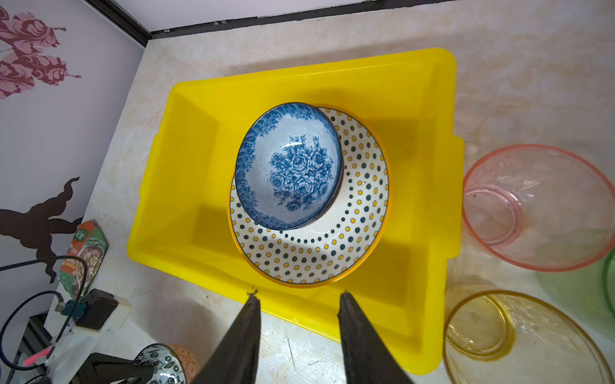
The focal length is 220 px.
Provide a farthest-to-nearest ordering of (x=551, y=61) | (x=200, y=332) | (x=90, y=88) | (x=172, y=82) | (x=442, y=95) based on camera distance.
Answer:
1. (x=90, y=88)
2. (x=172, y=82)
3. (x=200, y=332)
4. (x=551, y=61)
5. (x=442, y=95)

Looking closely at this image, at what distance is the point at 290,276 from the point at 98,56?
710 mm

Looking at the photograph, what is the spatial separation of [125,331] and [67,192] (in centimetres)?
38.4

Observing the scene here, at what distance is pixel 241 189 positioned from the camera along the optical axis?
23.0 centimetres

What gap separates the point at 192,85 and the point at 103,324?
0.306m

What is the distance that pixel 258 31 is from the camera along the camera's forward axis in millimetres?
426

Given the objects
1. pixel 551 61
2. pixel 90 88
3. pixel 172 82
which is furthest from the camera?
pixel 90 88

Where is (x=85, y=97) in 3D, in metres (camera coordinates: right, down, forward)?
(-0.534, -0.199, 0.542)

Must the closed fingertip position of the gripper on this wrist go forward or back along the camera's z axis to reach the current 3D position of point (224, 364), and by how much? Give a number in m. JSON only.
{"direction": "back", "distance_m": 0.034}

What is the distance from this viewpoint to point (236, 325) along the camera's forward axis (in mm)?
75

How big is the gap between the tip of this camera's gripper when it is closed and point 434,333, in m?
0.122

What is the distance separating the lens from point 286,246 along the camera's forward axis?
27.0 cm

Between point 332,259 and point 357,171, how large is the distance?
100 millimetres

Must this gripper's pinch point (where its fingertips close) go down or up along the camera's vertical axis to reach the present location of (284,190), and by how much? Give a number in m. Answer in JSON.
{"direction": "up", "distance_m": 0.041}

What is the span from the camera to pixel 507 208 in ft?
0.739

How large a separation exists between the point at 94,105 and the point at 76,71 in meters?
0.076

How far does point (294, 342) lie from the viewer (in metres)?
0.279

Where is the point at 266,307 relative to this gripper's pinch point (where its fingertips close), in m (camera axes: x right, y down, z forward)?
(-0.028, 0.059, 0.107)

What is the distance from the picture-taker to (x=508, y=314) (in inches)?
8.04

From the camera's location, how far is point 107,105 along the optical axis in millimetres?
581

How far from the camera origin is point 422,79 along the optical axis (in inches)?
8.42

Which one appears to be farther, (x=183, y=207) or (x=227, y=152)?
(x=227, y=152)

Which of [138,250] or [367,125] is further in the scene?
[138,250]

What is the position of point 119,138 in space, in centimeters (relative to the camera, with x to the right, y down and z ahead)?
(-44.3, -10.2, 53.7)

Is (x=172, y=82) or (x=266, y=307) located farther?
(x=172, y=82)

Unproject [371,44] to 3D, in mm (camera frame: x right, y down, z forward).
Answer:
(110, -195, 326)

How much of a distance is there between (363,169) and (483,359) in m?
0.204
